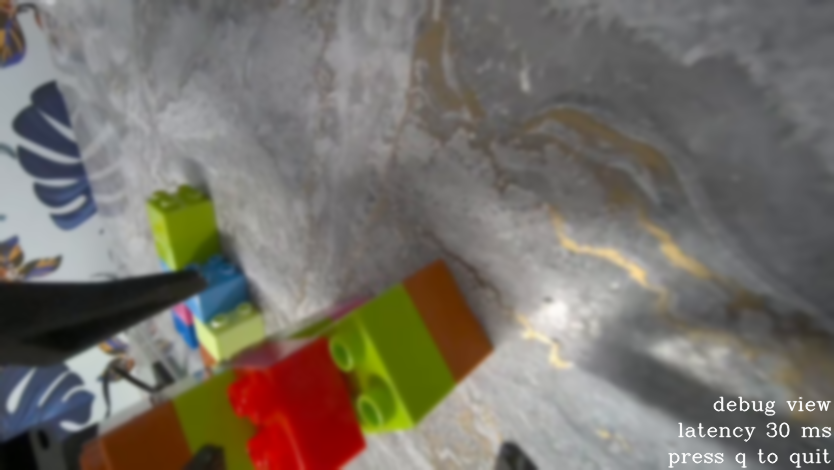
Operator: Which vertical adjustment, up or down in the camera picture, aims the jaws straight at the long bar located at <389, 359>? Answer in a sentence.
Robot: In the wrist camera frame, the gripper points at the long bar located at <389, 359> by going up.
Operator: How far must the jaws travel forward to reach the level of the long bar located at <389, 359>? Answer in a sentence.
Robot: For the fingertips to be even with the long bar located at <389, 359>, the arm must advance 0.7 inches.
